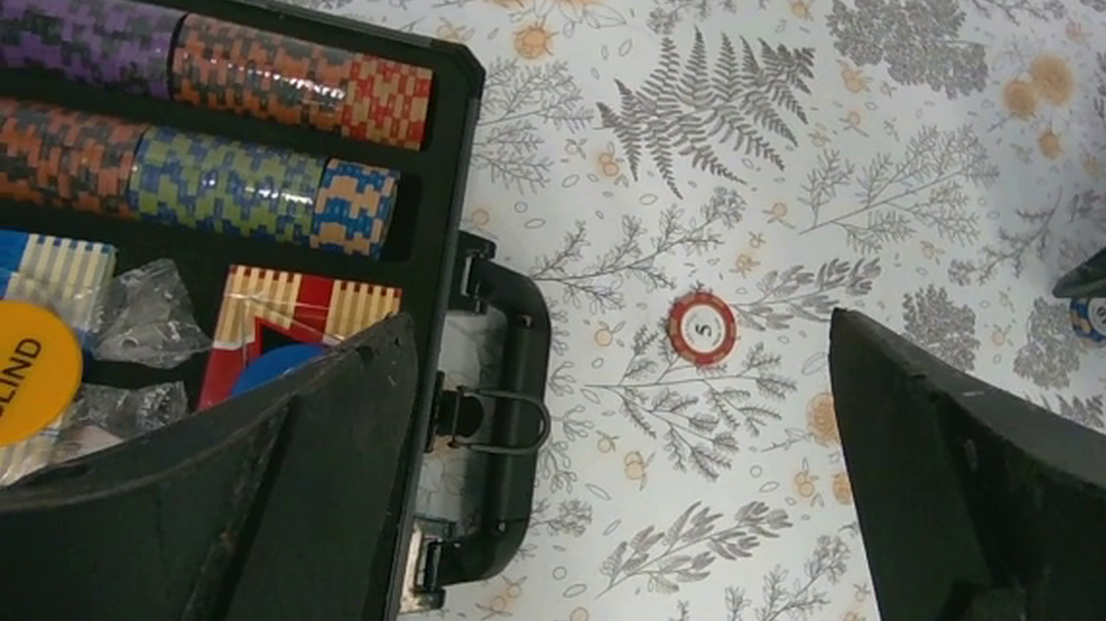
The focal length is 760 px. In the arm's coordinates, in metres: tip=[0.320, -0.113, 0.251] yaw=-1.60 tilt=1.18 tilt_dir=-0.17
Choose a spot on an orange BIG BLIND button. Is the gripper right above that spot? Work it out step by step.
Orange BIG BLIND button: at (41, 354)
Going straight down, the gripper lands at: (483, 406)
Gap right in the image ~ -0.155 m
Gap up in the image ~ 0.011 m
Image right, in the arm's axes = (cos(yaw), sin(yaw)) = (cos(-1.60), sin(-1.60)) = (-0.029, -1.000)
Image up, in the arm's axes = (-sin(yaw), cos(yaw)) = (1.000, -0.029)
Move = gap right * image right + gap up * image up = -0.155 * (-0.029, -1.000) + 0.011 * (1.000, -0.029) = (0.015, 0.155) m
Goal = tip + move = (0.320, -0.113) + (0.015, 0.155) = (0.335, 0.042) m
Distance to move = sqrt(0.015**2 + 0.155**2) = 0.156 m
Lined up (within 0.02 m)? 0.156 >= 0.02, so no
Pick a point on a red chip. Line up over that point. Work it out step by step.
Red chip: at (702, 329)
Going straight down, the gripper lands at: (483, 406)
Gap right in the image ~ 0.122 m
Gap up in the image ~ 0.046 m
Image right, in the arm's axes = (cos(yaw), sin(yaw)) = (cos(-1.60), sin(-1.60)) = (-0.029, -1.000)
Image up, in the arm's axes = (-sin(yaw), cos(yaw)) = (1.000, -0.029)
Move = gap right * image right + gap up * image up = 0.122 * (-0.029, -1.000) + 0.046 * (1.000, -0.029) = (0.042, -0.123) m
Goal = tip + move = (0.320, -0.113) + (0.042, -0.123) = (0.362, -0.236) m
Distance to move = sqrt(0.042**2 + (-0.123)**2) = 0.130 m
Already lined up (within 0.02 m)? 0.130 >= 0.02, so no
